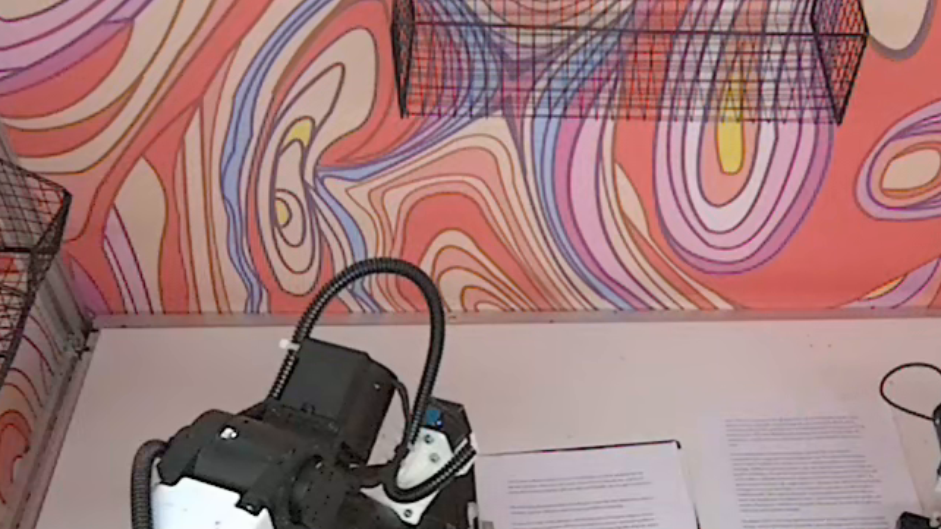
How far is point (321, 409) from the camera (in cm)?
63.7
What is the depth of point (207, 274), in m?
1.22
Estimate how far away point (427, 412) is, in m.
0.73
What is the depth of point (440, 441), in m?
0.74
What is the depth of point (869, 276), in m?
1.24
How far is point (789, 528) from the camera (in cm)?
105.6
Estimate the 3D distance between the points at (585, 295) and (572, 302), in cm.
2.1
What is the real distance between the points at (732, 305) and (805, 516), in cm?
31.3
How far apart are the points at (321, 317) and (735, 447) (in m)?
0.57
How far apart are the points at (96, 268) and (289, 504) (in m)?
0.78
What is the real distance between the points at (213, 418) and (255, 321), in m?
0.72
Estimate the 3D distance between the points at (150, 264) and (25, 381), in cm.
18.6
